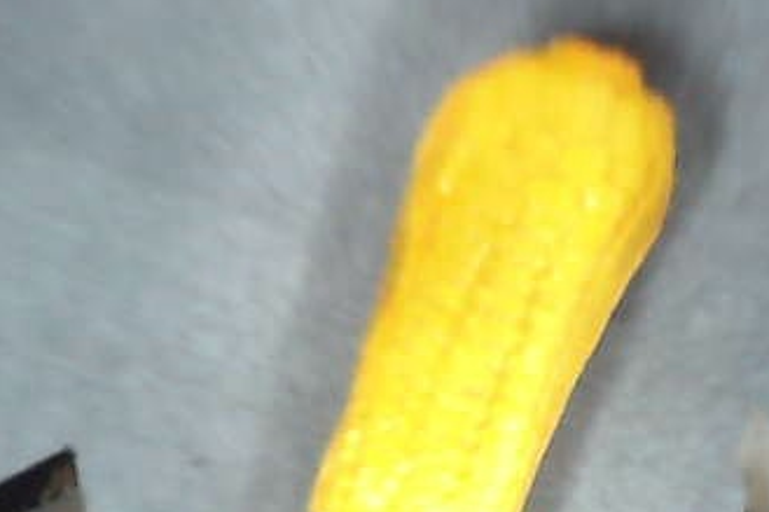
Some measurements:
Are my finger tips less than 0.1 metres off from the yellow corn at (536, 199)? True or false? true
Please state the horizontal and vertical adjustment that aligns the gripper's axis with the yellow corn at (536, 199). right 0.017 metres / up 0.026 metres
